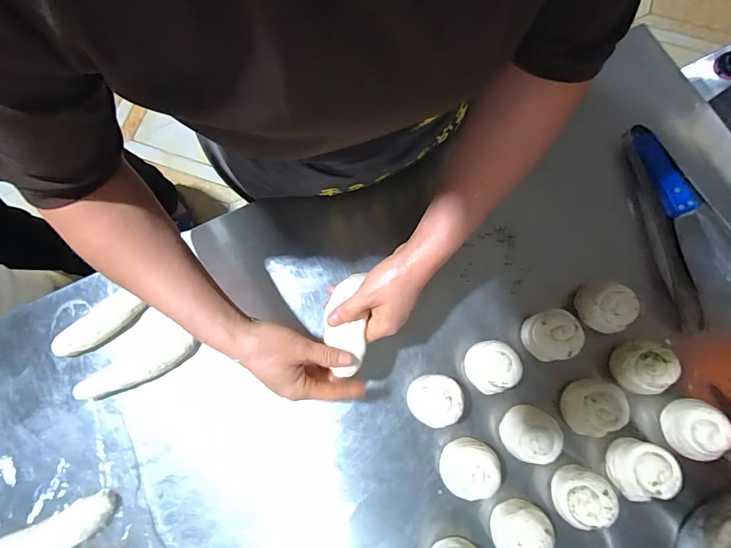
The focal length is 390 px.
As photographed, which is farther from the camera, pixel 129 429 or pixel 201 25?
pixel 129 429

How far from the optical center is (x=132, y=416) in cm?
49.2

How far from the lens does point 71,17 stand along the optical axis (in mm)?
164

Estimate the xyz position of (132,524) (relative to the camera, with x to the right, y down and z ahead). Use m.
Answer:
(-0.272, 0.291, 0.457)

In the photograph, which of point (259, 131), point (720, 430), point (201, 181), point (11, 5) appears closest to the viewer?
point (11, 5)

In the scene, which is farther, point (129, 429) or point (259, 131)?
point (129, 429)

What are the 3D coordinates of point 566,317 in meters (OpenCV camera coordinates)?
(0.234, 0.050, 0.476)

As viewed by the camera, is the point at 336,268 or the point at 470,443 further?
the point at 336,268

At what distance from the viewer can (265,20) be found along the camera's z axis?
0.609 feet

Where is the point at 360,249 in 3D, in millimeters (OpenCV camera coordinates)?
(-10, -40, 608)

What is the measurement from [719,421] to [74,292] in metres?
0.795

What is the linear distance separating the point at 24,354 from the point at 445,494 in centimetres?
56.3

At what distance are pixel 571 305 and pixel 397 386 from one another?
0.804 feet

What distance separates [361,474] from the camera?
0.490 m

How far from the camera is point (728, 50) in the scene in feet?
2.266

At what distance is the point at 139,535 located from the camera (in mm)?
456

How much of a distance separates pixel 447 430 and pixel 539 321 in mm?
175

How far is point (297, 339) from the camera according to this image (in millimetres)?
385

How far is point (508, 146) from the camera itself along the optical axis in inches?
13.46

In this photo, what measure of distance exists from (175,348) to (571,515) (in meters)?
0.491

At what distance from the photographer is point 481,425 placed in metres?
0.503

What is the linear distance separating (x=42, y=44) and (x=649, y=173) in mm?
640

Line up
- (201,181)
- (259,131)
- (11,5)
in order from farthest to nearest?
(201,181) → (259,131) → (11,5)
